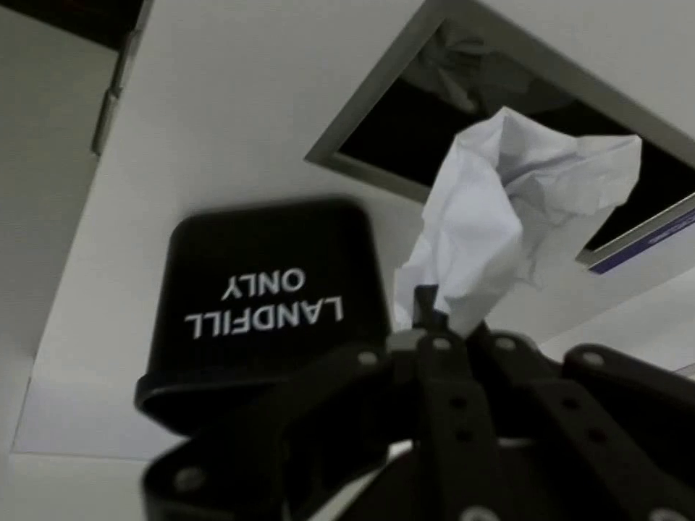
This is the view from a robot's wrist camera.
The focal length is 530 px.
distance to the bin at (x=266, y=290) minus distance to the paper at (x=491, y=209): 25 cm
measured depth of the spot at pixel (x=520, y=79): 36 cm
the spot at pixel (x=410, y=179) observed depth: 44 cm
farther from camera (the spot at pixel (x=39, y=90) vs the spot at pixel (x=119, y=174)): the spot at pixel (x=39, y=90)
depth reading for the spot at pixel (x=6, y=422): 71 cm
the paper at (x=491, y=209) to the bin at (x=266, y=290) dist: 27 cm
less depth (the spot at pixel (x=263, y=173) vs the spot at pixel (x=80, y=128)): the spot at pixel (x=263, y=173)
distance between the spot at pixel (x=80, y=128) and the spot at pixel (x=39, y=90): 11 cm
